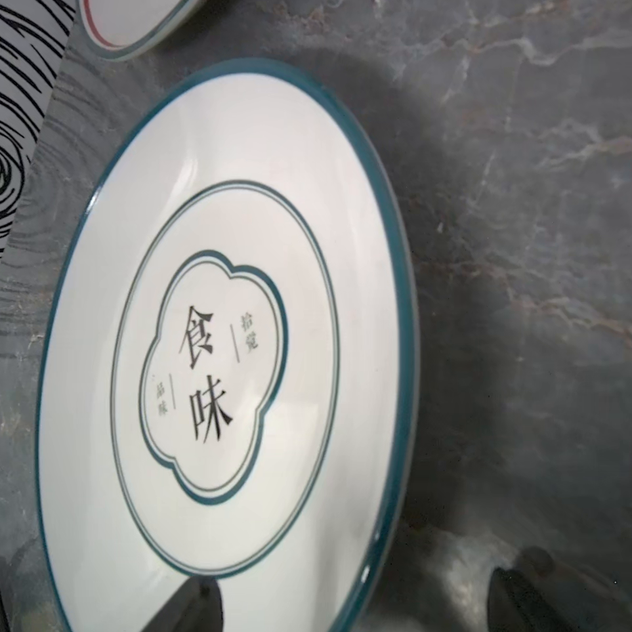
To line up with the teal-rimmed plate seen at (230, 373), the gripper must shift left.
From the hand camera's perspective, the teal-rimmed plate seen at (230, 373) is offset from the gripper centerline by one centimetre up.
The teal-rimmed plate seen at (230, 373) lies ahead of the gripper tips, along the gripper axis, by seven centimetres.
